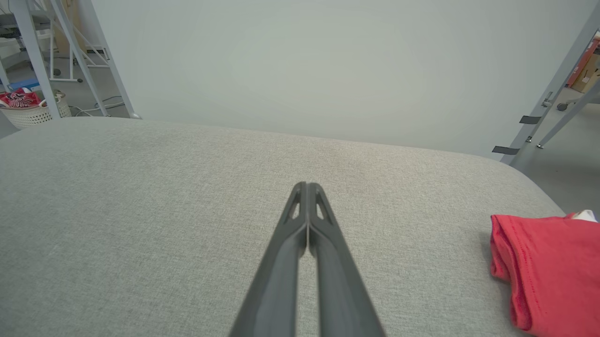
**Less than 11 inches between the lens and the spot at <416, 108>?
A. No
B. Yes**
A

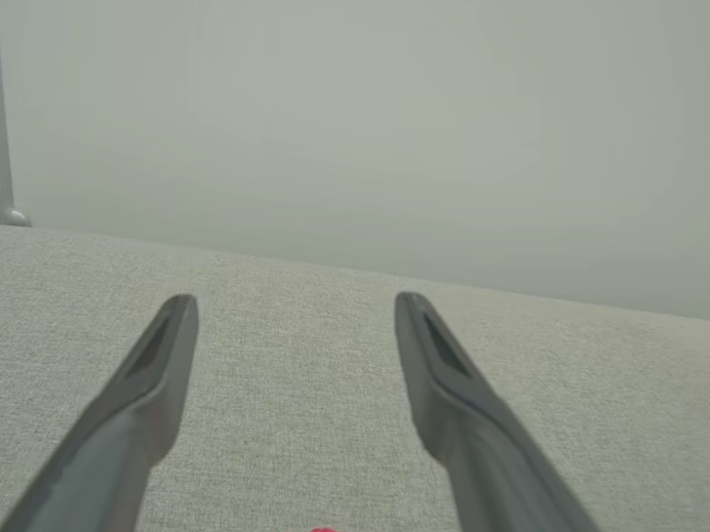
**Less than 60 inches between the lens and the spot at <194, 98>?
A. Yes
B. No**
A

